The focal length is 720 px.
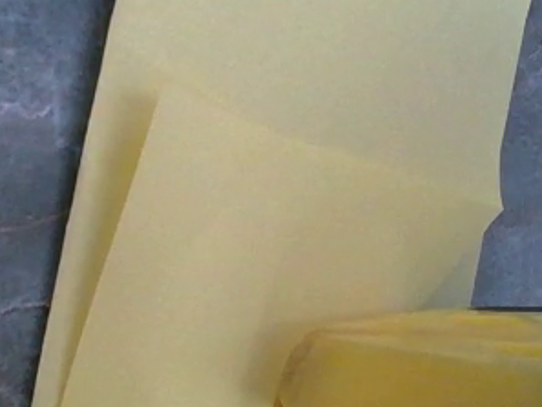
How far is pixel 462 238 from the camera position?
0.14 meters

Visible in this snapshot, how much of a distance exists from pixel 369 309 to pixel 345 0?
0.159 feet

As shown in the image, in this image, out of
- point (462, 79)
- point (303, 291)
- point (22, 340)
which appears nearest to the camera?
point (22, 340)

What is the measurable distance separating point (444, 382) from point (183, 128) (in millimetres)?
42

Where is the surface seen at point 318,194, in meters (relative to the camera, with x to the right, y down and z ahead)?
(0.007, -0.001, 0.108)

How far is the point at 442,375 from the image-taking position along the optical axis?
3.25 inches

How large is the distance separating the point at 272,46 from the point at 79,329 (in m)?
0.05

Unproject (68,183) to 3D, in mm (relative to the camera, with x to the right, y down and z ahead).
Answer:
(-22, -2, 77)

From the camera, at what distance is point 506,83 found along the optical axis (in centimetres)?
15.1

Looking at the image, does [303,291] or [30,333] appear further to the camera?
[303,291]

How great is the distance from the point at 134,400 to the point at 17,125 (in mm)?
36

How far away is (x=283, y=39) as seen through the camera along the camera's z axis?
100mm

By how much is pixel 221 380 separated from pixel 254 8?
4.9 centimetres

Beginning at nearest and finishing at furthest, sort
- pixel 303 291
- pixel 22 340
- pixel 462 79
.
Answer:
1. pixel 22 340
2. pixel 303 291
3. pixel 462 79

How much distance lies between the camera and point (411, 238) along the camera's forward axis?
128 mm

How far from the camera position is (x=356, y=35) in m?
0.11

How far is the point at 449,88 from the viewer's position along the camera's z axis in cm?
13.4

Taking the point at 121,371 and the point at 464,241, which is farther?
the point at 464,241

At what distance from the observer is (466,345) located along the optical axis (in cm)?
8.9

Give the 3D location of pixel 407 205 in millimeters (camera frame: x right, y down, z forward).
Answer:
(23, 0, 127)

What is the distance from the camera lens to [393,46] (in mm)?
119

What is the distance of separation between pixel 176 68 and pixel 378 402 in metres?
0.05

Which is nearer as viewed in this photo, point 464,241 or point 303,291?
point 303,291
